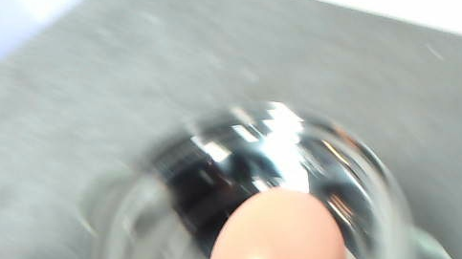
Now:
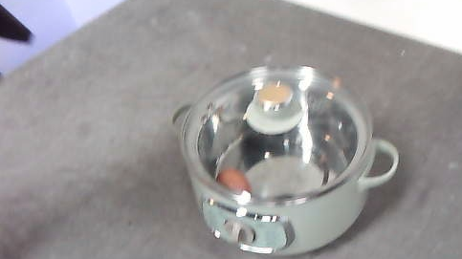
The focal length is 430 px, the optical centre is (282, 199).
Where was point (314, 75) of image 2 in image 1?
[305, 127]
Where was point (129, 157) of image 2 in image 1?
[58, 237]
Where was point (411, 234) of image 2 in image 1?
out of view
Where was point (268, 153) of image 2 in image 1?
hidden
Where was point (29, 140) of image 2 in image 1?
out of view
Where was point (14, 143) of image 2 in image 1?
out of view
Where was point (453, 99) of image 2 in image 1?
out of view
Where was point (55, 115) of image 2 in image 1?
out of view
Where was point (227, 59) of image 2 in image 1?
[195, 79]
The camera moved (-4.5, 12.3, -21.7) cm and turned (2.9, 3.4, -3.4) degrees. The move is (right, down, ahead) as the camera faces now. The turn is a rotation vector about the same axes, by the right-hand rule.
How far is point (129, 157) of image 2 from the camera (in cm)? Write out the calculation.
Same point in image 1: (58, 237)
Lens distortion: small
Corrected for the turn = (58, 237) rotated by (-2.9, -3.4, 3.4) degrees = (21, 246)
Disparity in x = 21 - 129 = -108 px
Pixels from centre = 21 - 282 = -261 px
Depth = (focal length · move right - pixels from centre · move ahead) / disparity = (430 · (-4.5) - (-261) · (-21.7)) / (-108) = (-1935 - 5663.7) / (-108) = -7598.7 / (-108) = 70.4 cm
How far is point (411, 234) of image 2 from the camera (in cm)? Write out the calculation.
Same point in image 1: out of view, so can't triangulate
Estimated depth ≈ 59.3 cm
